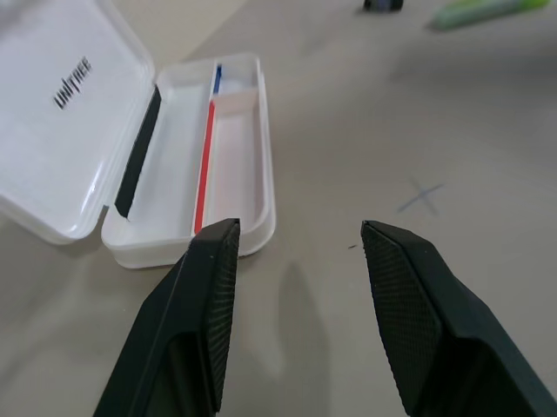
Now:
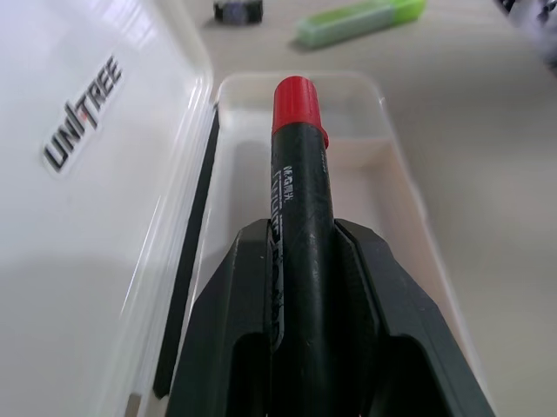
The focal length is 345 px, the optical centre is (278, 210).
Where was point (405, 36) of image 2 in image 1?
[530, 19]
